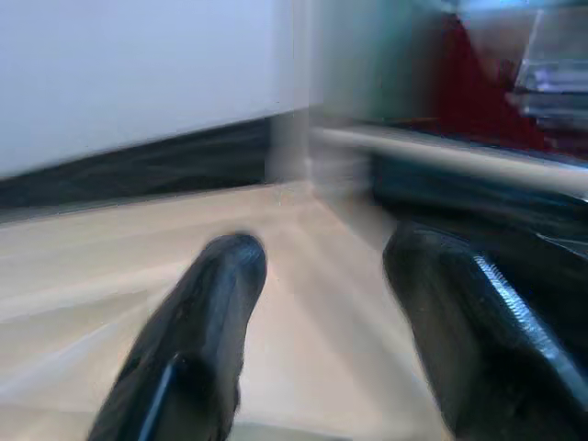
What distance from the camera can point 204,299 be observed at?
6.4cm

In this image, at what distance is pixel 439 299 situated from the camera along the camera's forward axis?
0.07 meters

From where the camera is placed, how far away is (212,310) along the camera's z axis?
0.06 m

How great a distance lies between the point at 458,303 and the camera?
6.4 cm

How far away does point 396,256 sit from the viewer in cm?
9.3

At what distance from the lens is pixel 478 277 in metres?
0.07

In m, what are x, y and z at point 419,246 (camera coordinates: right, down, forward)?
(0.027, 0.006, 0.082)

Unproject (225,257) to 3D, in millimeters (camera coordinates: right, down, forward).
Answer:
(-14, 8, 75)

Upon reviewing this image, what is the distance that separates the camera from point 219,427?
68 mm

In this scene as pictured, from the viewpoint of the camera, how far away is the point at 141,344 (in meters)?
0.06

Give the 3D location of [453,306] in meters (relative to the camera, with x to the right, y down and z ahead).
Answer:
(0.027, 0.015, 0.066)

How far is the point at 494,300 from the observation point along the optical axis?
2.46 inches
